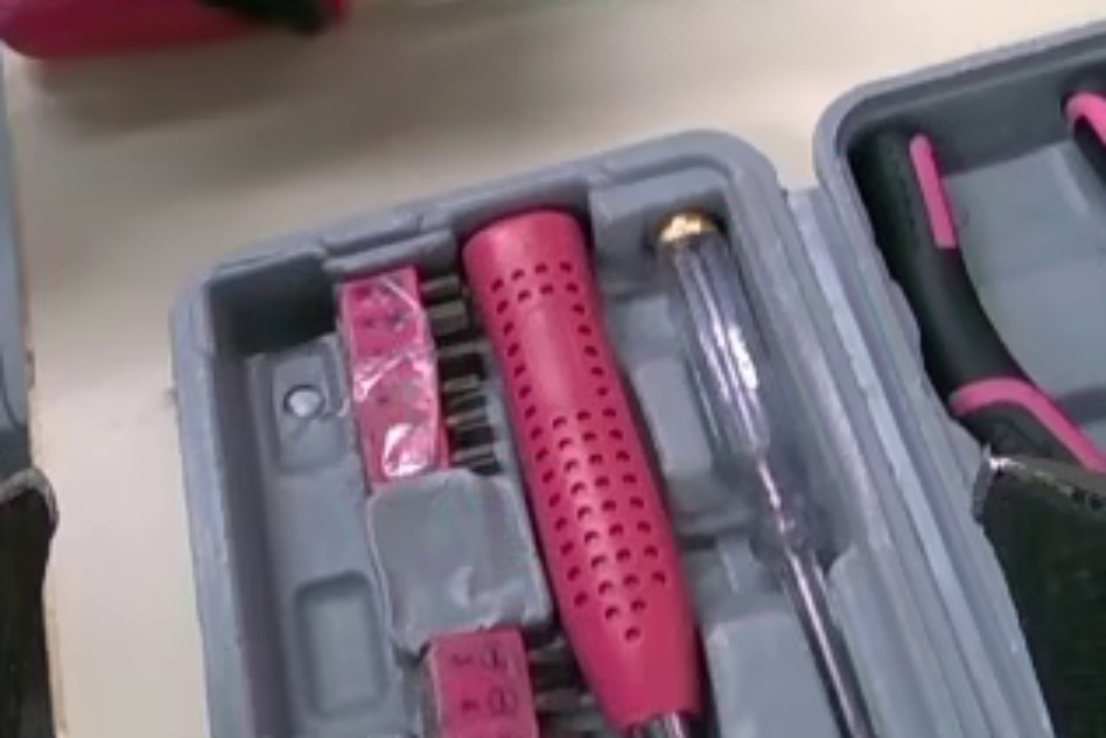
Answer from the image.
Can you estimate how wide the pink perforated handle at 589,477 actually is? -> about 22 millimetres
